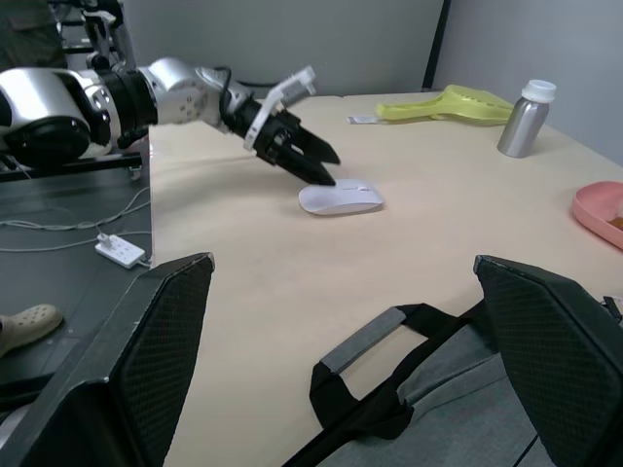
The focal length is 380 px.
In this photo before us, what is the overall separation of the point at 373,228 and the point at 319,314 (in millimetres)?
146

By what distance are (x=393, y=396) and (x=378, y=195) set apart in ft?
0.950

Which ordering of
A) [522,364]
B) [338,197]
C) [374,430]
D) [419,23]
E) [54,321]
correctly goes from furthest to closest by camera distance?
[54,321], [419,23], [338,197], [374,430], [522,364]

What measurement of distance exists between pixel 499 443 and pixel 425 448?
4.8 centimetres

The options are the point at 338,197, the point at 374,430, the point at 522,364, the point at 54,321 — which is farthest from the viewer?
the point at 54,321

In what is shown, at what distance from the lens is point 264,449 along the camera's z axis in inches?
9.69

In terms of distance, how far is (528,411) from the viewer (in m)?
0.080

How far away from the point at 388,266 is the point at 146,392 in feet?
1.150

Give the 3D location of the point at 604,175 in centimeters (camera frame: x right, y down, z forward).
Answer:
(47.7, -9.6, 60.8)

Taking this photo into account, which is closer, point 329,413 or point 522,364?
point 522,364

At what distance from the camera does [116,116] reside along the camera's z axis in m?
0.369

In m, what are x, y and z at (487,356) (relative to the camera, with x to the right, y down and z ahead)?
(0.132, 0.091, 0.283)

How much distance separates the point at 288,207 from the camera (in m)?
0.456

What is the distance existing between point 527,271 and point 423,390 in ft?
0.659

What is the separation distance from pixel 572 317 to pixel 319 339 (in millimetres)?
264

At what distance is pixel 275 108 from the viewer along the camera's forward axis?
17.26 inches

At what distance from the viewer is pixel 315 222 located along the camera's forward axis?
1.443ft

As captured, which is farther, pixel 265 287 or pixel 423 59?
pixel 423 59

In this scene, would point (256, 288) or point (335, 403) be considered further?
point (256, 288)

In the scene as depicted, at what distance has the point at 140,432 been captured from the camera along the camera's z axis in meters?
0.063

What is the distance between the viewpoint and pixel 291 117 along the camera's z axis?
45.9 centimetres

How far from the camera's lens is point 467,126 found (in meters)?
0.730

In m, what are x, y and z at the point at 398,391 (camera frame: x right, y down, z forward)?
(0.059, 0.105, 0.255)
